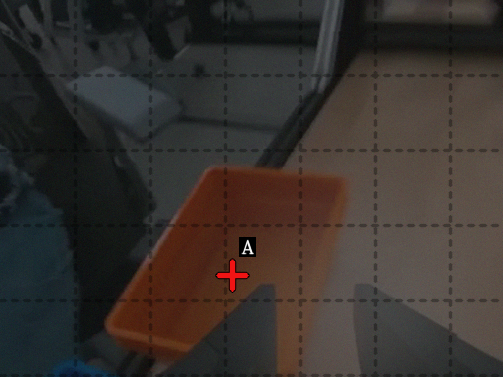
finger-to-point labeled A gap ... 224 mm.
